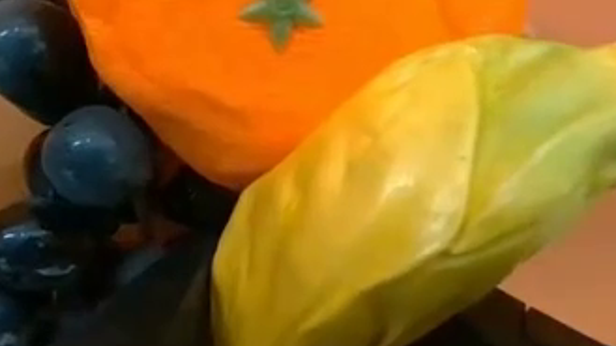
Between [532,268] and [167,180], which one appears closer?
[167,180]

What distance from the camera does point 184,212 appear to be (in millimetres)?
111

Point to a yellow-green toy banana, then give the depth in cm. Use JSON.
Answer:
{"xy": [424, 210], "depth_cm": 6.6}

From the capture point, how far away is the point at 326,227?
0.230 ft

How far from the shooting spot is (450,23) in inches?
3.26

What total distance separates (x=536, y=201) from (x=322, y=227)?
0.89 inches

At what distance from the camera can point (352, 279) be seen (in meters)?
0.069

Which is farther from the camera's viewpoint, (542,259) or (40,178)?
(542,259)

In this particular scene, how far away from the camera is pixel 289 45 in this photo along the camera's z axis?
81mm

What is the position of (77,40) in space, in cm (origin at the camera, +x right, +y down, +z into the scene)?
(-3.7, -2.1, 9.3)

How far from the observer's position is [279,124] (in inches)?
3.34

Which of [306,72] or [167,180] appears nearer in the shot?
[306,72]

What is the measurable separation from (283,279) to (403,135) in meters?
0.023

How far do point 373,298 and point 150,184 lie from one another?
1.85 inches

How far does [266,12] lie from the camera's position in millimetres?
79

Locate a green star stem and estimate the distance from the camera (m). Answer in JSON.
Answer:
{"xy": [281, 2], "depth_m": 0.079}

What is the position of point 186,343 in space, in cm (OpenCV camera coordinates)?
(-1.5, 2.1, 7.5)

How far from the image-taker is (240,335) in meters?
0.081
